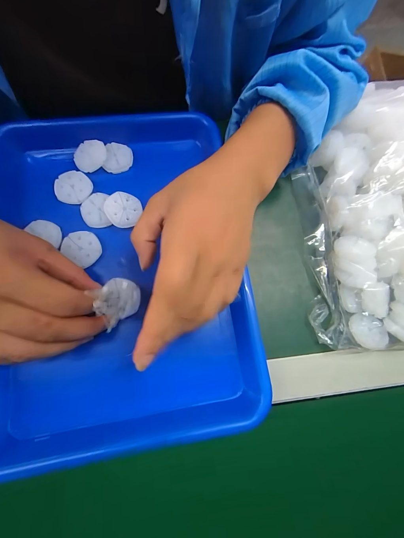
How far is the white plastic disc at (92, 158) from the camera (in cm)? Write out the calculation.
Endpoints: (90, 140), (90, 173)
Physical size ≈ 3.7 cm
Apparent size = 173 - 140 = 33 px
Focal length ≈ 240 px
Depth = focal length * physical size / apparent size = 240 * 3.7 / 33 = 26.9 cm
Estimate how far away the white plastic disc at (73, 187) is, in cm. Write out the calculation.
Endpoints: (53, 187), (93, 187)
Physical size ≈ 4.3 cm
Apparent size = 93 - 53 = 40 px
Depth = focal length * physical size / apparent size = 240 * 4.3 / 40 = 25.8 cm
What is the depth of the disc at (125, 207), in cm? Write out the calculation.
Endpoints: (103, 209), (142, 209)
Physical size ≈ 4.2 cm
Apparent size = 142 - 103 = 39 px
Depth = focal length * physical size / apparent size = 240 * 4.2 / 39 = 25.8 cm
